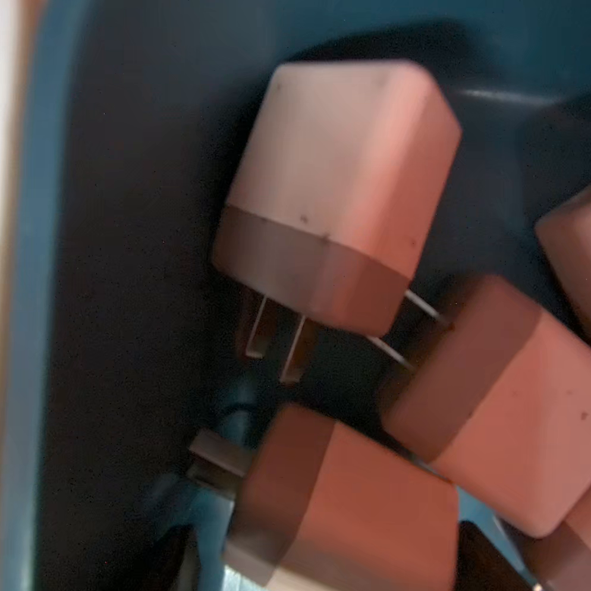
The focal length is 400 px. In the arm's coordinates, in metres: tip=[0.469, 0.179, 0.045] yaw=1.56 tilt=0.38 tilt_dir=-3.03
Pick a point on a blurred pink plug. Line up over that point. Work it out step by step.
Blurred pink plug: at (344, 519)
Where the gripper would land: (323, 545)
Error right in the image ~ 0.005 m
Error up in the image ~ 0.017 m
Image right, in the arm's axes = (cos(yaw), sin(yaw)) = (cos(1.56), sin(1.56)) = (0.011, 1.000)
Image up, in the arm's axes = (-sin(yaw), cos(yaw)) = (-1.000, 0.011)
Move = error right * image right + error up * image up = 0.005 * (0.011, 1.000) + 0.017 * (-1.000, 0.011) = (-0.017, 0.005) m
Goal = tip + move = (0.469, 0.179) + (-0.017, 0.005) = (0.452, 0.184) m
Distance to move = sqrt((-0.017)**2 + 0.005**2) = 0.018 m
Already lined up (within 0.02 m)? 0.018 < 0.02, so yes
